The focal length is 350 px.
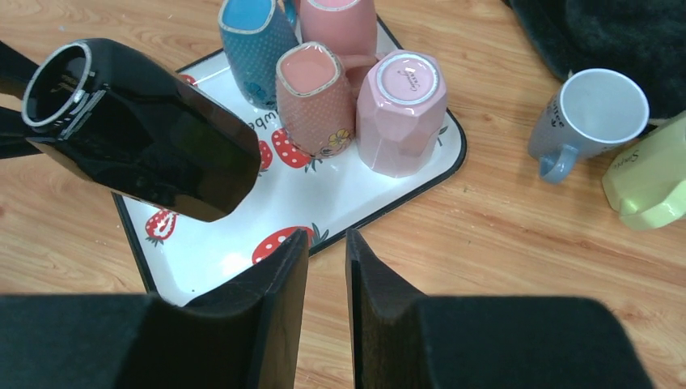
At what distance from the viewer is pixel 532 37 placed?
388 mm

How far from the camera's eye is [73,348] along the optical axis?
3.1 cm

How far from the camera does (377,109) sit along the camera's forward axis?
0.27m

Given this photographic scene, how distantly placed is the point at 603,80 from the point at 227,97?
0.38 meters

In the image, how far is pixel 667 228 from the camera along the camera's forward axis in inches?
13.29

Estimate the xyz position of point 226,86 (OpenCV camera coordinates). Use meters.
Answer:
(-0.134, -0.125, 0.409)

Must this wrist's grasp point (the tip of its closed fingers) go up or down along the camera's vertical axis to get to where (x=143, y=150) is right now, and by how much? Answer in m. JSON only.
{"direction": "up", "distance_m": 0.042}

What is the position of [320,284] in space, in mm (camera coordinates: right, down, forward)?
(-19, 91, 342)

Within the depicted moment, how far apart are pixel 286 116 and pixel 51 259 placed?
0.975ft

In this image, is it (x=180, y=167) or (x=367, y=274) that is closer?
(x=367, y=274)

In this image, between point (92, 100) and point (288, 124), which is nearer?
point (92, 100)

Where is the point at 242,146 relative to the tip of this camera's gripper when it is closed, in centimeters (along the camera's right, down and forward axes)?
(-5.8, -5.0, 7.8)

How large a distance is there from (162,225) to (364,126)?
236 millimetres

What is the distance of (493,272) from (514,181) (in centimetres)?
9.8

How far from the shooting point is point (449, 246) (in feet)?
1.13

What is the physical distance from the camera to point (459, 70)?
401 millimetres

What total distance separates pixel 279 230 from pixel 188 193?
0.15 metres

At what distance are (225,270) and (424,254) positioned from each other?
0.653 ft

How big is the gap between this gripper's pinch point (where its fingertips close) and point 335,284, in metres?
0.20

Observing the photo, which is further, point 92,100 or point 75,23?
point 75,23

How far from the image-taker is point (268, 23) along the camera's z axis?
304 millimetres

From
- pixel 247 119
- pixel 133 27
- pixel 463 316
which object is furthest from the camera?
pixel 133 27

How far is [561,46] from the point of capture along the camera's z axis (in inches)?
14.60

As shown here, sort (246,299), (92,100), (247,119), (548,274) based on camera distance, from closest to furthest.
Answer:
(246,299), (92,100), (548,274), (247,119)

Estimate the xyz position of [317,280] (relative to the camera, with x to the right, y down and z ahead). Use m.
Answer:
(-0.022, 0.087, 0.343)

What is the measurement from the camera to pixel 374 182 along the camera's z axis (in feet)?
1.20

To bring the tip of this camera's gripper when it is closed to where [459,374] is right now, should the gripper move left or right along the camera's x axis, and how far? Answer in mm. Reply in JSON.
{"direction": "right", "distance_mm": 16}
